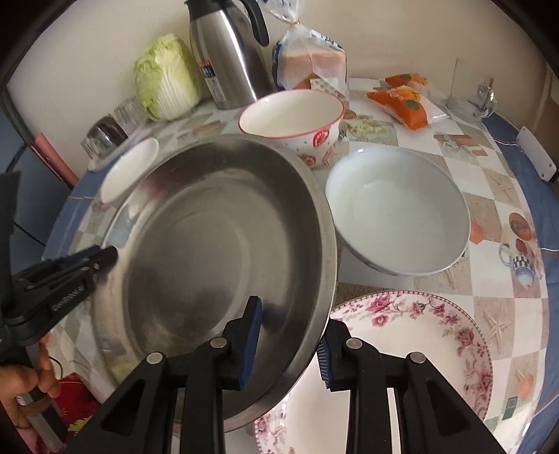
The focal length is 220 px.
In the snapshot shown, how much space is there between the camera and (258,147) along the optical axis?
0.139 m

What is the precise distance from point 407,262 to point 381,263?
0.146 ft

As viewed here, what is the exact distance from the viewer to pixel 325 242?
0.100 metres

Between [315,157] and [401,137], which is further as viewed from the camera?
[401,137]

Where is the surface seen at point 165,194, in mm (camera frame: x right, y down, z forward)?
(-117, -51, 185)

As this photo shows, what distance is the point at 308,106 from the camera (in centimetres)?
22.1

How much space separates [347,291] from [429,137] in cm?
25.7

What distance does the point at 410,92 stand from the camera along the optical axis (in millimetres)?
217

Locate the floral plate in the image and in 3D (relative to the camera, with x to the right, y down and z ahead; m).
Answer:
(425, 329), at (0.107, 0.063, 0.127)

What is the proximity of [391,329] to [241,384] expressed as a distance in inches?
4.74

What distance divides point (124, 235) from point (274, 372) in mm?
198

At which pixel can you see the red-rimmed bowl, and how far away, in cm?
(292,119), 24.0 cm

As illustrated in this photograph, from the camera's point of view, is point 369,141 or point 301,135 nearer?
point 301,135

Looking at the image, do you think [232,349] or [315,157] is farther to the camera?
[315,157]

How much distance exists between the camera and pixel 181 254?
16.5 centimetres

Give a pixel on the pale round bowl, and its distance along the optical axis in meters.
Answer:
[398, 210], 0.163 meters

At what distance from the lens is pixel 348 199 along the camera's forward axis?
16.3 centimetres

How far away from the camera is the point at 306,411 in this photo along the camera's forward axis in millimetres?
122

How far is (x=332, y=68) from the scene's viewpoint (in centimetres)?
24.3

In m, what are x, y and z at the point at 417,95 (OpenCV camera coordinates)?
(0.200, -0.226, 0.213)
